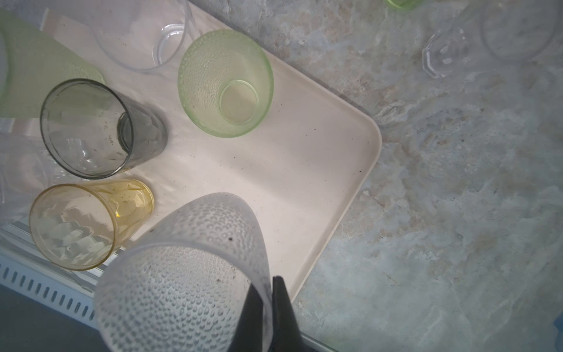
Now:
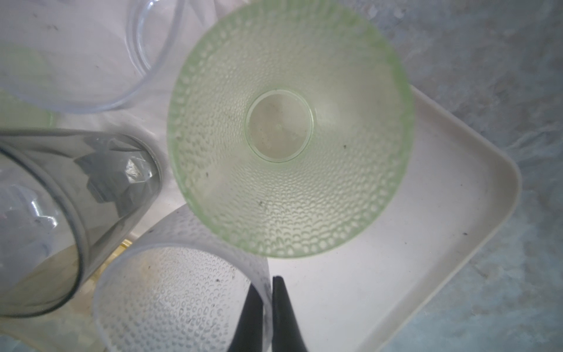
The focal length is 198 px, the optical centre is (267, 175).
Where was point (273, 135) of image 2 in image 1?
[235, 108]
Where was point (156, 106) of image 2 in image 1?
[166, 92]
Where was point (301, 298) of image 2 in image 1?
[260, 225]
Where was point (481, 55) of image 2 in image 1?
[349, 64]
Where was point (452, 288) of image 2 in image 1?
[363, 216]
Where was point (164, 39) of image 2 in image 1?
[174, 54]
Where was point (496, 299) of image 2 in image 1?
[394, 224]
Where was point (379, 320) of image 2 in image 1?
[316, 242]
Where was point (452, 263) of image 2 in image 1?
[354, 190]
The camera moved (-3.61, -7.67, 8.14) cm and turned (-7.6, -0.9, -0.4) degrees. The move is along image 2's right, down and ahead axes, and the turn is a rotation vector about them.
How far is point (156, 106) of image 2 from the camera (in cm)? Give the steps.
Same point in image 1: (166, 92)
Lens distortion: small
Corrected for the turn = (166, 92) rotated by (7.6, 0.9, 0.4) degrees = (164, 59)
Disparity in y = 59 - 106 = -47 px
Pixels from centre = 59 - 175 = -116 px
Depth = (focal length × move down - pixels from centre × move ahead) / disparity = (198 × (-7.67) - (-116) × 8.14) / (-47) = (-1518.66 - (-944.24)) / (-47) = -574.42 / (-47) = 12.2 cm
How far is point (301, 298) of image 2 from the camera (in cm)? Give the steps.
Same point in image 1: (260, 225)
Lens distortion: small, but non-square pixels can throw off triangulation
Depth ≈ 17.6 cm
